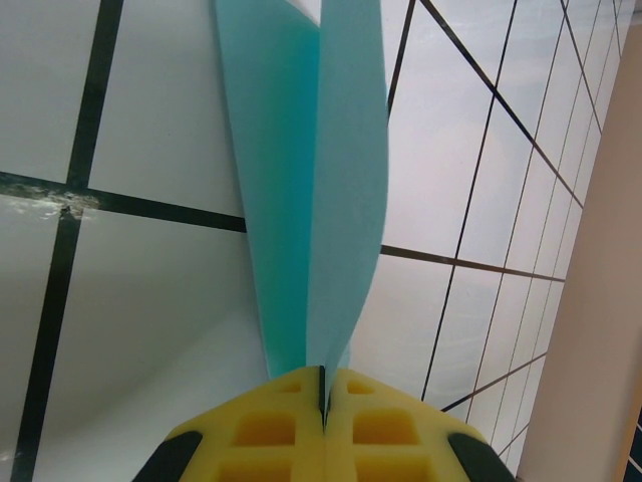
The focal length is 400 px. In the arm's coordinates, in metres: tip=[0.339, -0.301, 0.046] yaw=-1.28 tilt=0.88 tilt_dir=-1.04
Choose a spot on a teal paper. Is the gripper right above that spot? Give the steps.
Teal paper: at (268, 39)
Where the gripper would land: (230, 338)
Gap right in the image ≈ 0.016 m
Gap up in the image ≈ 0.082 m
Image right, in the arm's axes = (cos(yaw), sin(yaw)) = (cos(-1.28), sin(-1.28)) = (0.287, -0.958)
Image up, in the arm's axes = (-sin(yaw), cos(yaw)) = (0.958, 0.287)
Move = gap right · image right + gap up · image up = 0.016 · (0.287, -0.958) + 0.082 · (0.958, 0.287) = (0.083, 0.008) m
Goal = tip + move = (0.339, -0.301) + (0.083, 0.008) = (0.422, -0.293) m
Length of the move = √(0.083² + 0.008²) = 0.083 m
Lined up (within 0.02 m)? 0.083 ≥ 0.02, so no
